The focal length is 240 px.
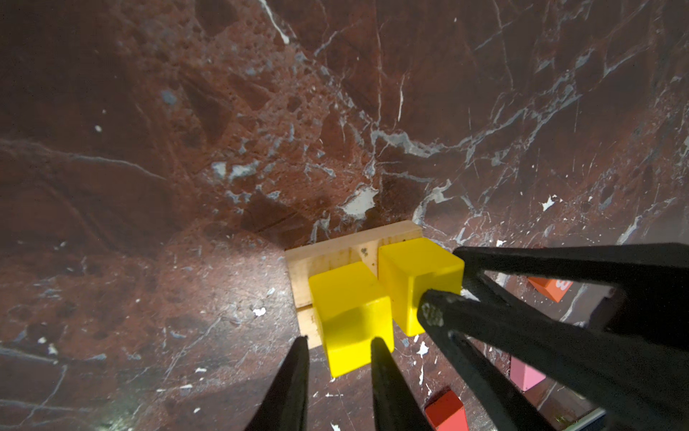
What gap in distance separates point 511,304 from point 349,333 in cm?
7.9

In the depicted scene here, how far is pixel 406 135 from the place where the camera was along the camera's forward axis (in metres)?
0.133

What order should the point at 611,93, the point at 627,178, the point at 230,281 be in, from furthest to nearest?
1. the point at 627,178
2. the point at 611,93
3. the point at 230,281

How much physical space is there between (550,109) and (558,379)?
16.6cm

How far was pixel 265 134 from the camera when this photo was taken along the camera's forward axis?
11.0cm

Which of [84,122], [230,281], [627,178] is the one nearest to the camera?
[84,122]

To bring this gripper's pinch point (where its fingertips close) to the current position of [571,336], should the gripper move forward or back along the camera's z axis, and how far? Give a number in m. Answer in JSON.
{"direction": "back", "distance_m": 0.028}

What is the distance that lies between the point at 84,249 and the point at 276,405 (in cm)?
10.2

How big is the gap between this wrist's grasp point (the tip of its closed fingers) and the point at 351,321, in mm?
12

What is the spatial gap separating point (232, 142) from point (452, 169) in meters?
0.124

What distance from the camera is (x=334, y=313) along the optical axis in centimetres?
9.6

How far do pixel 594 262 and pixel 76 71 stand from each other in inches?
7.86

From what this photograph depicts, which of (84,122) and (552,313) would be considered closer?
(84,122)

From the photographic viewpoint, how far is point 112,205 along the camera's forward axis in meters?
0.099

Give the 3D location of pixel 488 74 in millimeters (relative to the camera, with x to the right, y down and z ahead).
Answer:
(84, -76, 140)

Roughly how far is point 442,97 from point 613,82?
0.491 ft

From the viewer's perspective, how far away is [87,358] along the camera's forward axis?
11.1 cm

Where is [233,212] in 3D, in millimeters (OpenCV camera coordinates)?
(-52, -1, 115)

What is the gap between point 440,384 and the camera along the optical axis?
0.205m

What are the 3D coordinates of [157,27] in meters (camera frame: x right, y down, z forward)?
(-0.069, -0.065, 0.089)

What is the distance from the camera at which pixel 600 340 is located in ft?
0.208

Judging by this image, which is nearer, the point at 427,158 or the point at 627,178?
the point at 427,158

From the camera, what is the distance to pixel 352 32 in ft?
0.363

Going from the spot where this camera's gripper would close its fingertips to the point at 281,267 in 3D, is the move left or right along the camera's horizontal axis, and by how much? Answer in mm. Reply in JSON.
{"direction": "left", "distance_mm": 32}

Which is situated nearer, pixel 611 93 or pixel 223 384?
pixel 223 384

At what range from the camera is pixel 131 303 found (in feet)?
0.363

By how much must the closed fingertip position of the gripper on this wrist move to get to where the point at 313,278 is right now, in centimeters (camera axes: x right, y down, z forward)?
(-1.4, -2.2, 2.4)
